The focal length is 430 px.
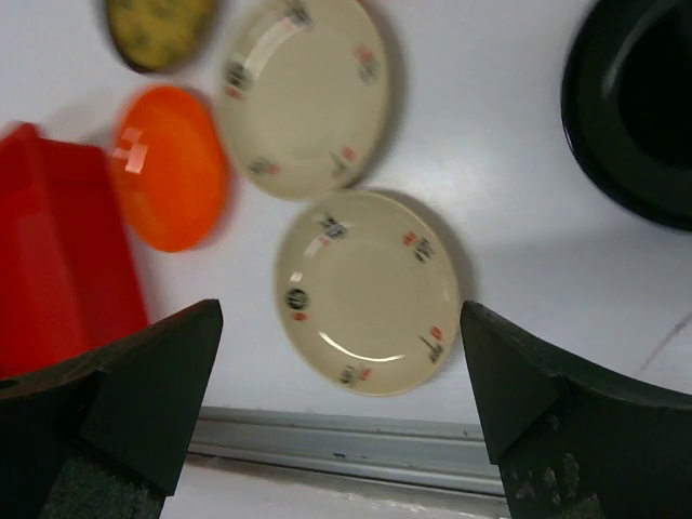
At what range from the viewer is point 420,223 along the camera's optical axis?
11.17 inches

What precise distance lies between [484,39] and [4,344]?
0.767 m

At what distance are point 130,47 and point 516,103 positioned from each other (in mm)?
358

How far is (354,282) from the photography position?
12.86 inches

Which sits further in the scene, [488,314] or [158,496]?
[488,314]

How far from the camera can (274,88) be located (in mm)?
335

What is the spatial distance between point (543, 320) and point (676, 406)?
21.7cm

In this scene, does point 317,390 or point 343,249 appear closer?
point 343,249

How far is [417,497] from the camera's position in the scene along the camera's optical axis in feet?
1.087

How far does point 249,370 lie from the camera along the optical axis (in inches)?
15.68

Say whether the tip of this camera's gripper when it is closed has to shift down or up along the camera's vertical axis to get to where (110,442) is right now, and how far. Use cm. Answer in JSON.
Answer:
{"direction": "down", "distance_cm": 1.8}

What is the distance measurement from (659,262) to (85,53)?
21.49 inches

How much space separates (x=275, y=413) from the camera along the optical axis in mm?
392

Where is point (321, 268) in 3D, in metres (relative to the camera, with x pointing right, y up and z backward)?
(-0.027, -0.010, -0.339)

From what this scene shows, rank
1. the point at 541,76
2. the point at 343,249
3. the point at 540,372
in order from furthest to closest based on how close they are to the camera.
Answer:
the point at 343,249
the point at 541,76
the point at 540,372

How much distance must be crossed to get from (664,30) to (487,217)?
0.128 meters

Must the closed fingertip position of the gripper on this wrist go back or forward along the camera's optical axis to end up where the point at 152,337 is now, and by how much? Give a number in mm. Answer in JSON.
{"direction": "back", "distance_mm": 44}

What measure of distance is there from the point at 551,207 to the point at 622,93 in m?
0.068

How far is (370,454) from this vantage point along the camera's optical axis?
13.76 inches

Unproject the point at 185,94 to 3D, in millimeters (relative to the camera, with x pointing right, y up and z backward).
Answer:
(-147, 140, -365)

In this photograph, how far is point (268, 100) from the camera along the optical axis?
0.340 metres

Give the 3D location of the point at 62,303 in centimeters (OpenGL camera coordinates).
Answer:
(-37.5, -6.0, -53.6)

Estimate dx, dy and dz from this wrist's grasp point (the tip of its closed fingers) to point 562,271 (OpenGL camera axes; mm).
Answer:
(131, 10, -105)

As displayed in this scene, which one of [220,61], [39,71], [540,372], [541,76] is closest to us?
[540,372]

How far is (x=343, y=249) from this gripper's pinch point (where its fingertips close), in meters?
0.179

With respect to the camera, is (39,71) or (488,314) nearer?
(488,314)

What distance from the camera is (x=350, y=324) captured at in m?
0.334
